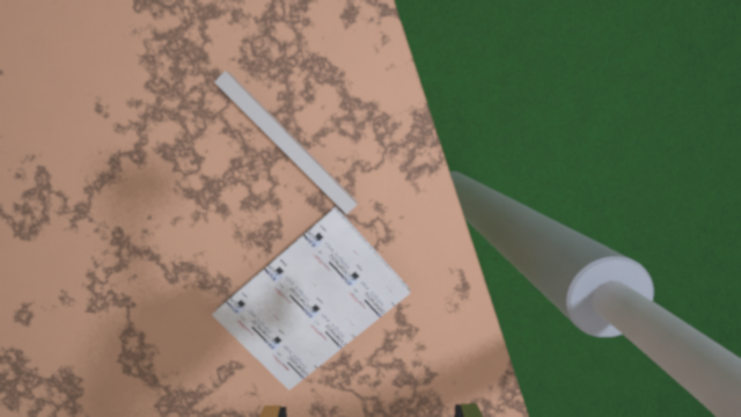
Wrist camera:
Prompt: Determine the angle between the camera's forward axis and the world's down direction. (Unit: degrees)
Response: 11

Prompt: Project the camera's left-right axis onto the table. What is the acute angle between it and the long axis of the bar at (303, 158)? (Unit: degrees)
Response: 46

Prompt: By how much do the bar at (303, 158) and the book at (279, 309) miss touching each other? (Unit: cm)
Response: 0.5

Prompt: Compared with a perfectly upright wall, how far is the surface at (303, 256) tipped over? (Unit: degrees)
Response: 90

